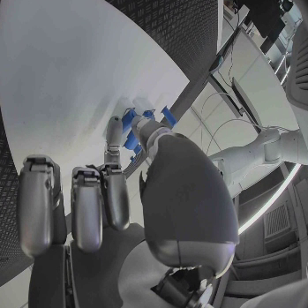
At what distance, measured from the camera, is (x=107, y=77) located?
3.35 inches

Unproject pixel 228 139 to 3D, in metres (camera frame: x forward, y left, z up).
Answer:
(1.404, -0.957, 0.143)

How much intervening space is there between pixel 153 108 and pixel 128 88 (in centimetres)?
6.2

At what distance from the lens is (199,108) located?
1443 millimetres

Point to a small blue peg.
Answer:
(127,124)

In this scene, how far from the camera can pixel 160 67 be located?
145mm

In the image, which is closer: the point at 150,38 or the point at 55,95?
the point at 55,95

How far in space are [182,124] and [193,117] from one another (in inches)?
6.67

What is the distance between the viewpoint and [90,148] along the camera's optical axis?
5.46 inches

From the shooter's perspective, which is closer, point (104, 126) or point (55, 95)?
point (55, 95)

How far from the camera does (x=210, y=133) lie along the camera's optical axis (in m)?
1.49

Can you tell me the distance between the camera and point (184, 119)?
5.156 ft

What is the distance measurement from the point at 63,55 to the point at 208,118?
5.281ft

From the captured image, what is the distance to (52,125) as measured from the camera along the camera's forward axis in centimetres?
6.7

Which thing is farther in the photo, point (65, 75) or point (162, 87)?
point (162, 87)

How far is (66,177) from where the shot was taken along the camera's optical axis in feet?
0.44

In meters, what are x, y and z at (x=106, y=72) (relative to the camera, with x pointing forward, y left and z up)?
(0.082, 0.036, 0.052)

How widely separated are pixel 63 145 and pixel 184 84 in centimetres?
30.7
